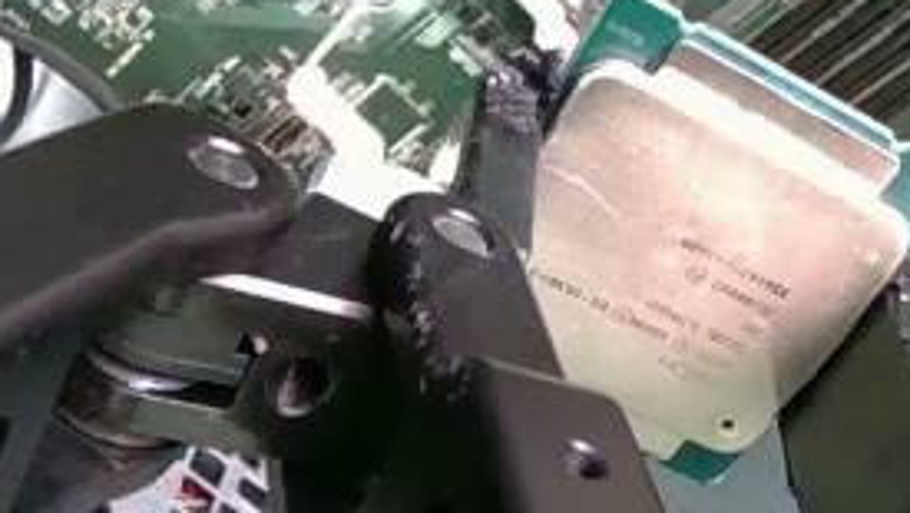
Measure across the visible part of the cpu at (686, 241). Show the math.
Physical span ≈ 4.1 cm
Edge pixels: (538, 153), (845, 335)
Apparent span = √((845 − 538)² + (335 − 153)²) = 357 px
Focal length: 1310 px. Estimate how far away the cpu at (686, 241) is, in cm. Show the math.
Distance from the camera = focal length × physical span ÷ apparent span = 1310 × 4.1 ÷ 357 = 15.0 cm
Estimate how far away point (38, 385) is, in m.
0.092
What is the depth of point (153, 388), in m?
0.108
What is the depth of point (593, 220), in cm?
14.5
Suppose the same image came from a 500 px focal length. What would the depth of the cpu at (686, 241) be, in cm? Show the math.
Distance from the camera = focal length × physical span ÷ apparent span = 500 × 4.1 ÷ 357 = 5.7 cm
